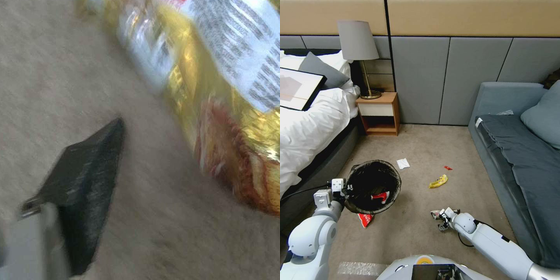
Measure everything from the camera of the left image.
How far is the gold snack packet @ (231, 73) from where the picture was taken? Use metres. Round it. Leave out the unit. 0.11
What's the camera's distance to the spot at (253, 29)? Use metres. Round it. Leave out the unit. 0.11
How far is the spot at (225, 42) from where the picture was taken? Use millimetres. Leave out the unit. 111
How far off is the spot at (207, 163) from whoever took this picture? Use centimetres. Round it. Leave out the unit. 12
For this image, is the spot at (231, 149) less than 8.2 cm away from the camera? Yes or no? no
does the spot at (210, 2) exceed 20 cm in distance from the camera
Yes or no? no
